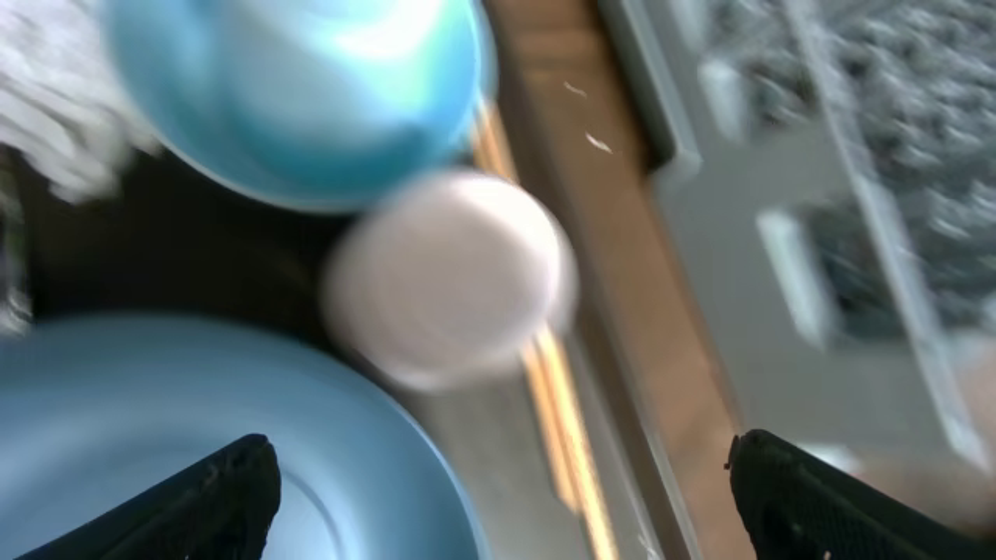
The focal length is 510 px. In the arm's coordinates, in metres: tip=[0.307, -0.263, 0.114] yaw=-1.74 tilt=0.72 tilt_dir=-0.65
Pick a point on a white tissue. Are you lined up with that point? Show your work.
White tissue: pixel (73, 125)
Going straight down, the gripper lands at: (414, 421)
Error right in the picture ≈ -0.111 m
Error up in the picture ≈ 0.096 m
Picture right, in the arm's axes = (cos(yaw), sin(yaw)) = (cos(-1.74), sin(-1.74)) = (-0.168, -0.986)
Picture up, in the arm's axes = (-sin(yaw), cos(yaw)) = (0.986, -0.168)
Move = error right · picture right + error up · picture up = -0.111 · (-0.168, -0.986) + 0.096 · (0.986, -0.168) = (0.113, 0.093) m
Goal = tip + move = (0.307, -0.263) + (0.113, 0.093) = (0.420, -0.170) m
Distance to move = √(0.113² + 0.093²) = 0.146 m
Lined up (within 0.02 m)? 0.146 ≥ 0.02, so no
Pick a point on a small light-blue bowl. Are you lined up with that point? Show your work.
Small light-blue bowl: pixel (316, 178)
Going straight down, the gripper lands at: (414, 421)
Error right in the picture ≈ -0.034 m
Error up in the picture ≈ 0.078 m
Picture right, in the arm's axes = (cos(yaw), sin(yaw)) = (cos(-1.74), sin(-1.74)) = (-0.168, -0.986)
Picture up, in the arm's axes = (-sin(yaw), cos(yaw)) = (0.986, -0.168)
Move = error right · picture right + error up · picture up = -0.034 · (-0.168, -0.986) + 0.078 · (0.986, -0.168) = (0.083, 0.020) m
Goal = tip + move = (0.307, -0.263) + (0.083, 0.020) = (0.390, -0.243) m
Distance to move = √(0.083² + 0.020²) = 0.085 m
Lined up (within 0.02 m)? 0.085 ≥ 0.02, so no
